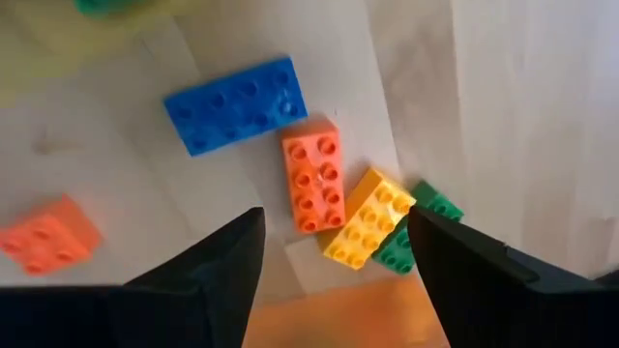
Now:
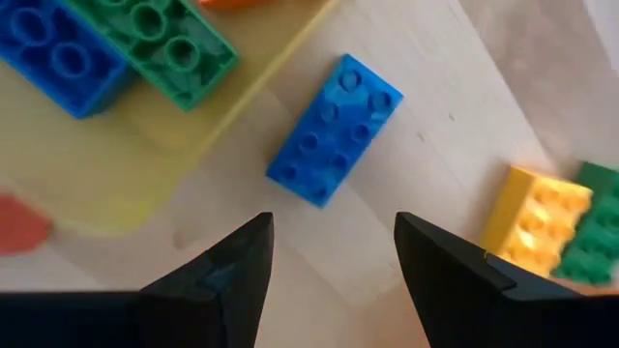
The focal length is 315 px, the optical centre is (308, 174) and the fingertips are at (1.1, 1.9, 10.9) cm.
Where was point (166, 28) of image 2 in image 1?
out of view
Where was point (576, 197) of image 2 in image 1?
[403, 203]
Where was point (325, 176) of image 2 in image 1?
[214, 131]
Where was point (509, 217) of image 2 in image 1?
[355, 205]
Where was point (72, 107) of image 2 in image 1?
out of view
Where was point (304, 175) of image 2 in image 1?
[196, 123]
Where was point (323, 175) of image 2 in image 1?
[212, 129]
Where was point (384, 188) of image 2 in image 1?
[265, 160]
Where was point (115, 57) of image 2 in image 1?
out of view
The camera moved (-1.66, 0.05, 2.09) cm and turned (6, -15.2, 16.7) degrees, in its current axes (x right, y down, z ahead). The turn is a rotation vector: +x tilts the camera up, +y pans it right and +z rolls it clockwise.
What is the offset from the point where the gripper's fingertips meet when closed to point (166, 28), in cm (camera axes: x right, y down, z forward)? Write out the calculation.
In image 1: out of view, so can't triangulate
Depth ≈ 11.6 cm
Right of the camera = (x − centre x) × depth / focal length = (166 − 308) × 11.6 / 315 = -5.2 cm
Down from the camera = (y − centre y) × depth / focal length = (28 − 174) × 11.6 / 315 = -5.4 cm
From the fingertips = (right, down, depth) − fingertips = (-5.2, -5.4, 11.6) − (1.1, 1.9, 10.9) = (-6.3, -7.3, 0.7) cm
Between the fingers? no
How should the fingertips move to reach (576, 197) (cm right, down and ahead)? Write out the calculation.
In image 1: (403, 203)
Lens distortion: small
With the camera's turn undone = (403, 203) rotated by (-6, 15.2, -16.7) degrees = (516, 196)
Shift in x = 516 − 576 = -60 px
Pixels from centre = 516 − 308 = 208 px
Depth = (focal length × move right − pixels from centre × move ahead) / shift = (315 × (-1.66) − 208 × 2.09) / (-60) = (-522.9 − 434.72) / (-60) = -957.62 / (-60) = 16.0 cm
Right of the camera ≈ 13.8 cm
Down from the camera ≈ 1.2 cm
From the fingertips = (right, down, depth) − fingertips = (13.8, 1.2, 16.0) − (1.1, 1.9, 10.9) = (12.7, -0.7, 5.1) cm
Between the fingers? no
